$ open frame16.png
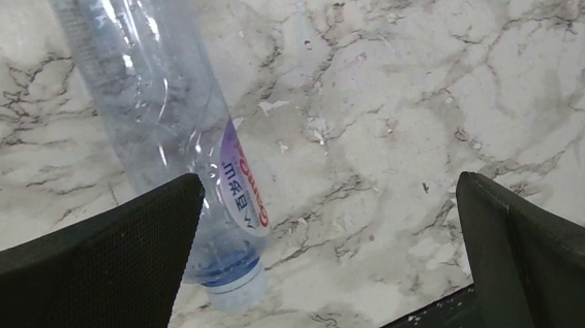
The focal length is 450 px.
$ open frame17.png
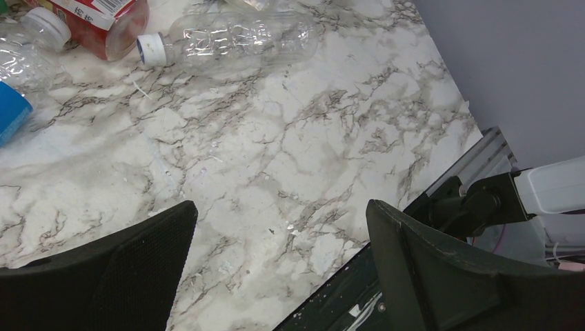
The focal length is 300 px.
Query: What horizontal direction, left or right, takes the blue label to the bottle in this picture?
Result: right
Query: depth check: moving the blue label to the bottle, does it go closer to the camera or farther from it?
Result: farther
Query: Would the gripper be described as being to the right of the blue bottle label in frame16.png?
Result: yes
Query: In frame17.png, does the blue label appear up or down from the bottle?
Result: down
